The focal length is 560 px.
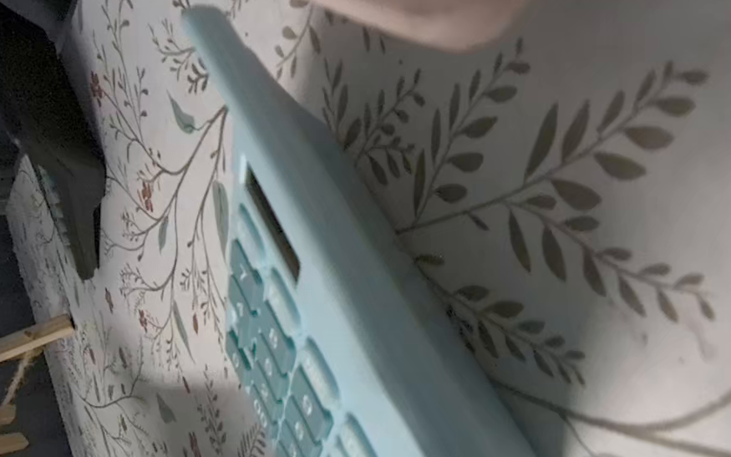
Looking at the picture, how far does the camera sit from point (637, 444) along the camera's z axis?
98mm

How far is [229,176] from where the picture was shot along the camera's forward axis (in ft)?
0.771

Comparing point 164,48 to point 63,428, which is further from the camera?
point 63,428

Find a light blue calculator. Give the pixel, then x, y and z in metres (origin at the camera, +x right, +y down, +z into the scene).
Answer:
(333, 386), at (-0.006, 0.035, 0.135)

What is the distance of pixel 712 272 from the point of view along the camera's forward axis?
0.082m

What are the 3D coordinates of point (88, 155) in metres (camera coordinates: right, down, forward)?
(-0.150, -0.036, 0.368)

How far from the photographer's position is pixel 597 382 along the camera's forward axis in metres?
0.104

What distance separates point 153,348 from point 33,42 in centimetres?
18.1

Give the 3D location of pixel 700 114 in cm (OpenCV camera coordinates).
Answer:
(5.3, -1.7, 8.1)

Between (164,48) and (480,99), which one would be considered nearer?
(480,99)

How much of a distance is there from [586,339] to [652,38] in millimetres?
53

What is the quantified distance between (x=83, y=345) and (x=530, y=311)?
512 millimetres

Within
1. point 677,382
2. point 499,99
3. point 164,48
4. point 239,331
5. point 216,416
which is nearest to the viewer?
point 677,382

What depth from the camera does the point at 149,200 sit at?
320 millimetres

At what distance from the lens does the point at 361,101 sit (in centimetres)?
15.6

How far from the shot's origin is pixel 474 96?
122 mm

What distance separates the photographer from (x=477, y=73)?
4.73 inches

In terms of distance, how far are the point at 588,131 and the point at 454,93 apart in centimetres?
3.6
